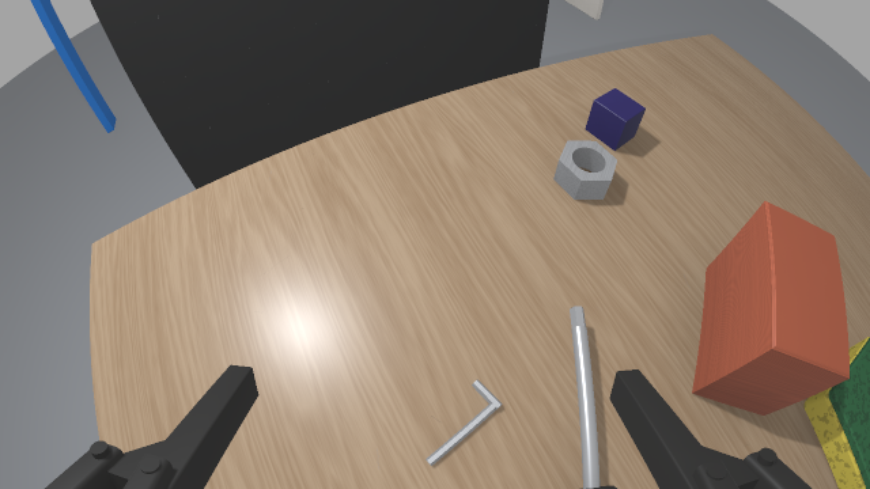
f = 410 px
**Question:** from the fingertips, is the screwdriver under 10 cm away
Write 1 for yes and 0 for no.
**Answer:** 1

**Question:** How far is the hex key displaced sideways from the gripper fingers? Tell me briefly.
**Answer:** 1.5 cm right, more or less.

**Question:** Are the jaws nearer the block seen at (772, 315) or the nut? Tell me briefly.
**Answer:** That's the block.

